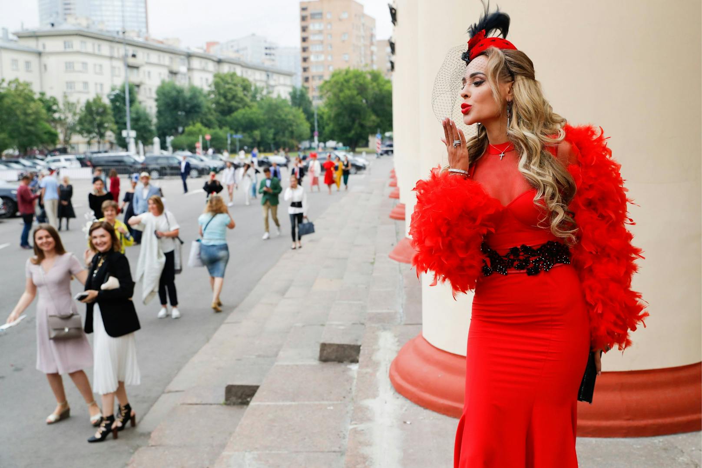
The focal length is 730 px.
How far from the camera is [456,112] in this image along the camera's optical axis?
9.44ft

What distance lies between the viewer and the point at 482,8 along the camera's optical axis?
4.17 m

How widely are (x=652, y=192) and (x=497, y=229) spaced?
6.27 ft

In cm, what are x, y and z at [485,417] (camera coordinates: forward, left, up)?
(258, -47, -65)

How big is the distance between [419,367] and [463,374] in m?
0.33

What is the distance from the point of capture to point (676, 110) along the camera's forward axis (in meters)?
3.98

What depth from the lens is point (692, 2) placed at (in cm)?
393

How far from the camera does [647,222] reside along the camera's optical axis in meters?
4.03

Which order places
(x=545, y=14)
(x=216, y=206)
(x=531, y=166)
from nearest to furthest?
1. (x=531, y=166)
2. (x=545, y=14)
3. (x=216, y=206)

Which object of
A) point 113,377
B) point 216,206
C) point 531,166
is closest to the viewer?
point 531,166

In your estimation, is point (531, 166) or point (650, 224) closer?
point (531, 166)

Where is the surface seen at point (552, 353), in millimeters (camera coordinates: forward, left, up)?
(2486, -686, -405)

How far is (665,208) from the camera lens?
4031 millimetres

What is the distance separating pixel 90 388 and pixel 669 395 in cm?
454

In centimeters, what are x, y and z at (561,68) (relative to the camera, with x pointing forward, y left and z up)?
(394, -114, 90)

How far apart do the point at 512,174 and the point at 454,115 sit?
0.48 metres

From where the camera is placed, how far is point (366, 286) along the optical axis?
388 inches

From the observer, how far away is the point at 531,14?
3.94m

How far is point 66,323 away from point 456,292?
4.54m

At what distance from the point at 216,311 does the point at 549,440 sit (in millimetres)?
8216

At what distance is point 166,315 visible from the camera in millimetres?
10070

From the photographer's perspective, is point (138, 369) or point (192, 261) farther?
point (192, 261)
